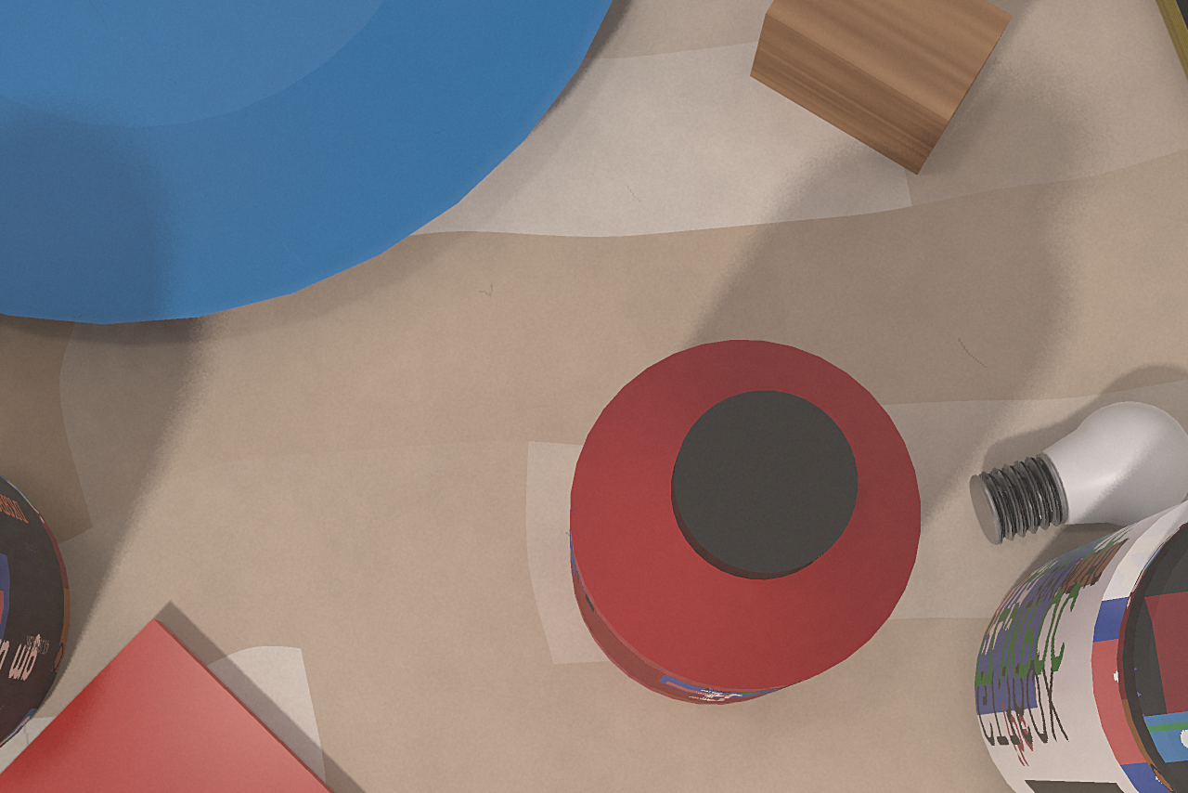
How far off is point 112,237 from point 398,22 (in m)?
0.084

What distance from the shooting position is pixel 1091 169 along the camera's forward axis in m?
0.498

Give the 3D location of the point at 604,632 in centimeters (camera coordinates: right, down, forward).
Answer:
(0.2, 4.7, 41.7)

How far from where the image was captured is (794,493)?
0.343 metres

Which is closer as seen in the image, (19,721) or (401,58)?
(19,721)

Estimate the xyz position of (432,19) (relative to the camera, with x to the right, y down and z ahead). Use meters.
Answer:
(-0.038, -0.088, 0.495)

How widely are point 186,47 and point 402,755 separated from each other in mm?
173

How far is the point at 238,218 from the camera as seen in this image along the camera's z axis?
479mm

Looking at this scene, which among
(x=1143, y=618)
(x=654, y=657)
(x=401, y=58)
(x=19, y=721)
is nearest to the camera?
(x=1143, y=618)

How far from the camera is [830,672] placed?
0.478 meters

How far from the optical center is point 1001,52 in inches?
19.81

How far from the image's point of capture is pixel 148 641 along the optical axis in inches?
18.48

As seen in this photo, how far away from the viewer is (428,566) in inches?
18.94

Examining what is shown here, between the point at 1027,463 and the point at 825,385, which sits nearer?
the point at 825,385

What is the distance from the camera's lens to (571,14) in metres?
0.481

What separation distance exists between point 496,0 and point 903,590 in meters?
0.184

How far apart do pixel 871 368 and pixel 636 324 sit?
0.056 m

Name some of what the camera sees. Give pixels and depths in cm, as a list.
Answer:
- block (879,65): 45.8 cm
